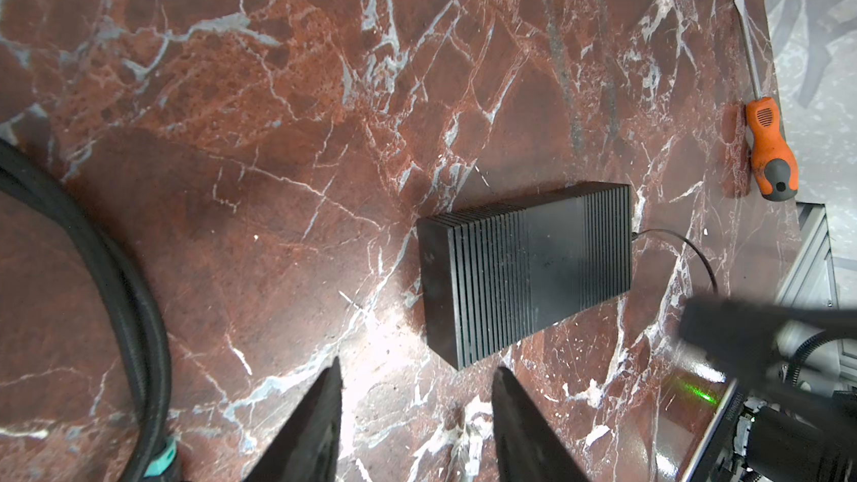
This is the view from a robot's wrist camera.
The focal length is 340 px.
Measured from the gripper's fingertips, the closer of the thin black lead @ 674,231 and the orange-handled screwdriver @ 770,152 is the thin black lead.
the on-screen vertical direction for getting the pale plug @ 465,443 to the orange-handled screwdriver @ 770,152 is up
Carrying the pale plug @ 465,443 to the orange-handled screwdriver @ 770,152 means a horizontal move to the right in the frame.
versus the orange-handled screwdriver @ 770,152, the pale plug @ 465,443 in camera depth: closer
